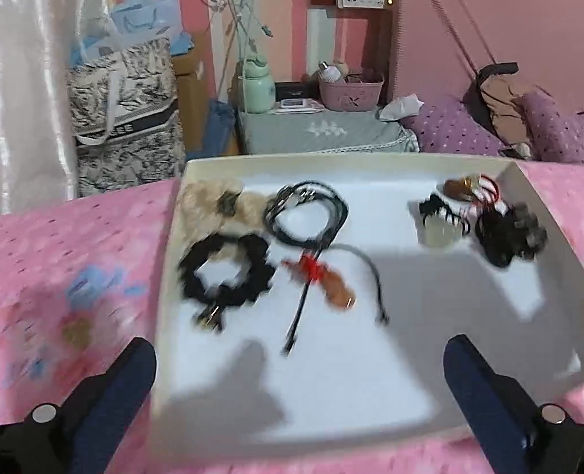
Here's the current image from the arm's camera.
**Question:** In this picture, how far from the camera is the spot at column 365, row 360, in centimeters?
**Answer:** 21.3 cm

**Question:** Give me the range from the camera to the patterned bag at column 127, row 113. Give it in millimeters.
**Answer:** 593 mm

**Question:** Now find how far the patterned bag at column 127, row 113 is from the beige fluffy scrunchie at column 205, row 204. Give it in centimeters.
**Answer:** 45.6 cm

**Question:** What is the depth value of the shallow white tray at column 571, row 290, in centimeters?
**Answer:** 22.9 cm

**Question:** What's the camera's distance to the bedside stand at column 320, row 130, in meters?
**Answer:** 0.939 m

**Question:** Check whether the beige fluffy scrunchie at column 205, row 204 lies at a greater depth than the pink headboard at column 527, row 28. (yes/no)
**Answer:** no

